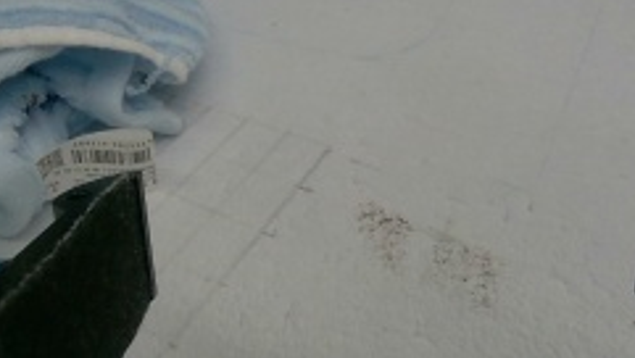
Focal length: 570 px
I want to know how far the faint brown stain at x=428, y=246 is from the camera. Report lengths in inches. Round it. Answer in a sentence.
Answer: Measured from the camera, the faint brown stain at x=428, y=246 is 7in away.
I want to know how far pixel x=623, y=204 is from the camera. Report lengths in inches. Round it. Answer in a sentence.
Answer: Measured from the camera, pixel x=623, y=204 is 8in away.
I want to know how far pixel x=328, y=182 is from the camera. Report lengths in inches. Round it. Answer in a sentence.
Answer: Measured from the camera, pixel x=328, y=182 is 8in away.
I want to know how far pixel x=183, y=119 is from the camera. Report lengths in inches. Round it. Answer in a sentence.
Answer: Measured from the camera, pixel x=183, y=119 is 9in away.
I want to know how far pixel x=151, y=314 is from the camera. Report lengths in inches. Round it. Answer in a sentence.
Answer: Measured from the camera, pixel x=151, y=314 is 7in away.
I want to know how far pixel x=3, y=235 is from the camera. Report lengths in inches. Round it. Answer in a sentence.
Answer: Measured from the camera, pixel x=3, y=235 is 8in away.
